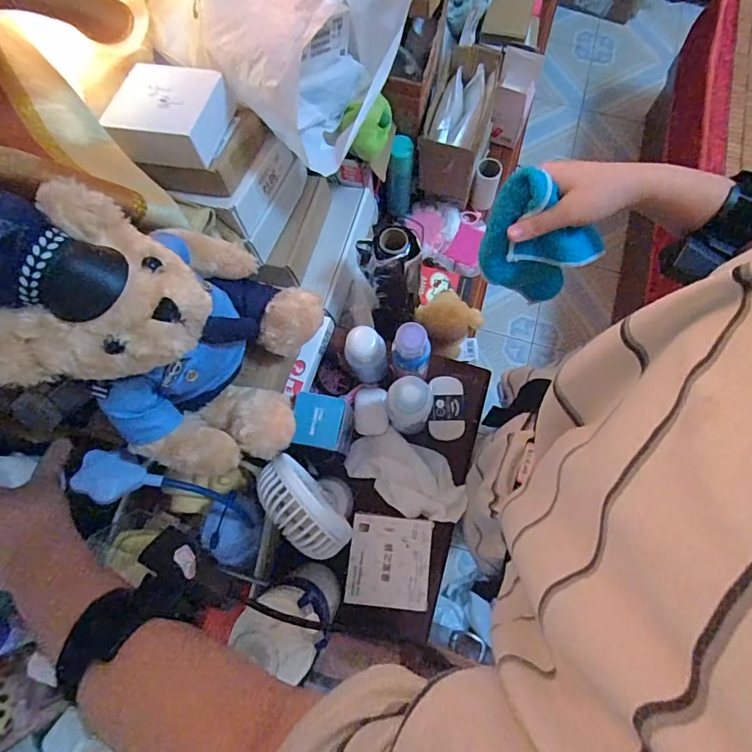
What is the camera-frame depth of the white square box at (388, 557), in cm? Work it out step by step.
Opposite edges: (393, 516), (383, 608)
Actual span parallel to the image plane ≈ 10.5 cm
Span in the image = √((393 - 383)² + (608 - 516)²) = 93 px
Focal length ≈ 470 px
Depth = focal length · actual span / span in the image = 470 · 10.5 / 93 = 53.1 cm
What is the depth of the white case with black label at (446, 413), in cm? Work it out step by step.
Opposite edges: (446, 376), (446, 442)
Actual span parallel to the image plane ≈ 8.6 cm
Span in the image = 442 - 376 = 66 px
Depth = focal length · actual span / span in the image = 470 · 8.6 / 66 = 61.2 cm
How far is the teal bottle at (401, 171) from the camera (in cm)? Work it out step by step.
Opposite edges: (403, 134), (396, 219)
Actual span parallel to the image plane ≈ 14.6 cm
Span in the image = √((403 - 396)² + (219 - 134)²) = 85 px
Depth = focal length · actual span / span in the image = 470 · 14.6 / 85 = 80.7 cm
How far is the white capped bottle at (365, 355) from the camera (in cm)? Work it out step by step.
Opposite edges: (365, 325), (365, 385)
Actual span parallel to the image plane ≈ 7.3 cm
Span in the image = 385 - 325 = 60 px
Depth = focal length · actual span / span in the image = 470 · 7.3 / 60 = 57.2 cm
